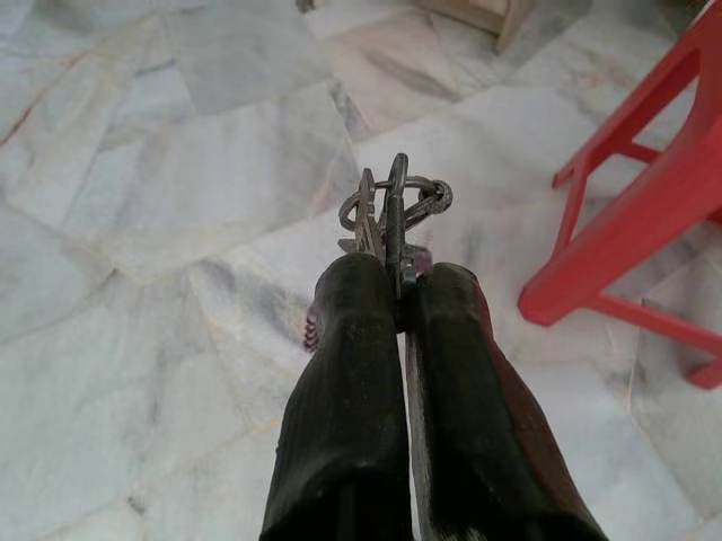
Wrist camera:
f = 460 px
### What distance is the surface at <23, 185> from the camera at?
Approximately 87.6 cm.

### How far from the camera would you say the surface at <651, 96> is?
The camera is 62.0 cm from the surface at <651, 96>.

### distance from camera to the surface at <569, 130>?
Depth: 95.0 cm.

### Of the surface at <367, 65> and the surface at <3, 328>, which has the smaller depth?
The nearer one is the surface at <3, 328>.

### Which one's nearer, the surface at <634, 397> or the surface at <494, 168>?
The nearer one is the surface at <634, 397>.

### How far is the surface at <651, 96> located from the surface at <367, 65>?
Straight line: 59.4 cm.

